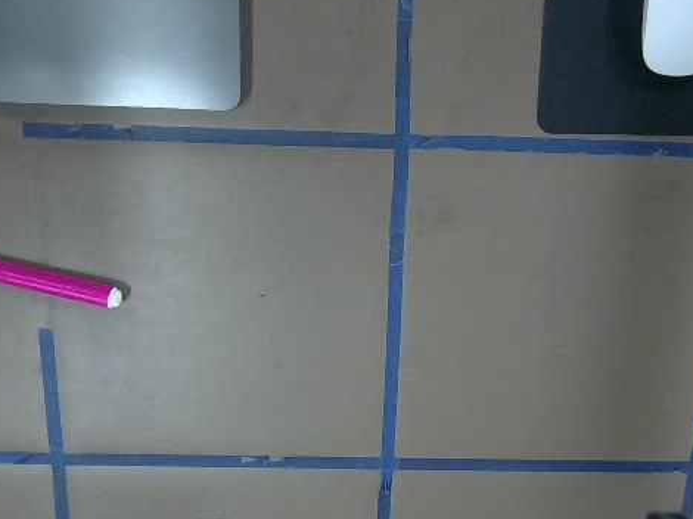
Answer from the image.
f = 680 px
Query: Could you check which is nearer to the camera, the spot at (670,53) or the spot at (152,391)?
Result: spot at (670,53)
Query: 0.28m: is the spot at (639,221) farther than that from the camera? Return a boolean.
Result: true
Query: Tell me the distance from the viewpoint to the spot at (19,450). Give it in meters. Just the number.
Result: 0.516
